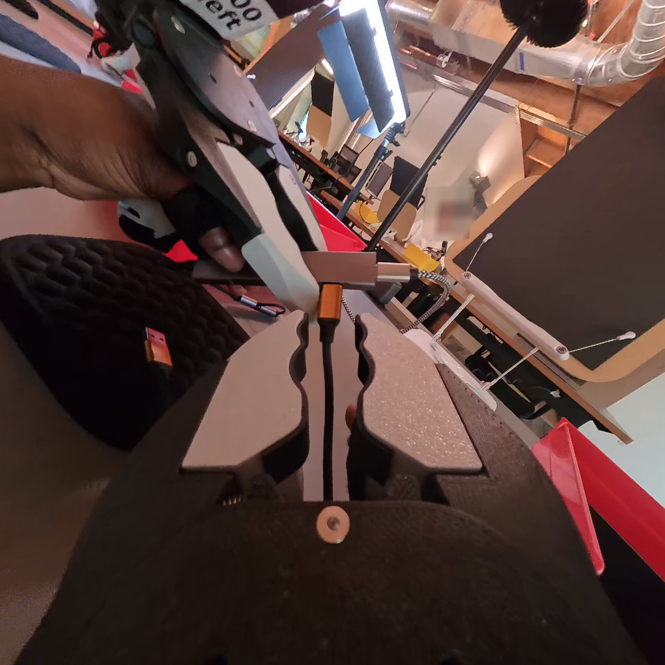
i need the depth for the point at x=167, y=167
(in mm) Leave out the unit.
125

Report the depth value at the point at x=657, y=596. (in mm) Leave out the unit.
203

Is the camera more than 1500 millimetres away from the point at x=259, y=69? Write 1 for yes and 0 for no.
0

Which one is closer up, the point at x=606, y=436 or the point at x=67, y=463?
point at x=67, y=463

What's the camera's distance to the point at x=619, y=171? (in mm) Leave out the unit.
461

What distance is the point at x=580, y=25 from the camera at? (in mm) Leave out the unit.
1189

